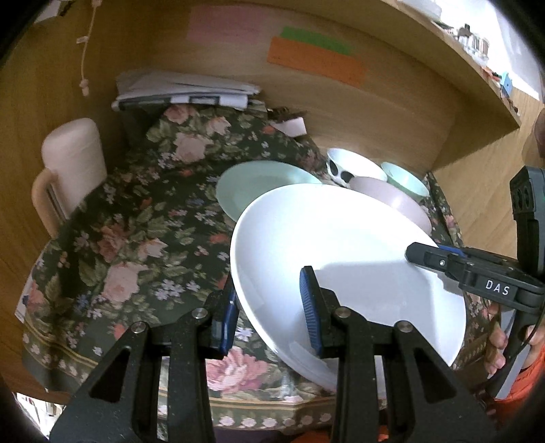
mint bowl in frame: yes
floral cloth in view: yes
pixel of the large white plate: column 340, row 238
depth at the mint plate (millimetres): 347
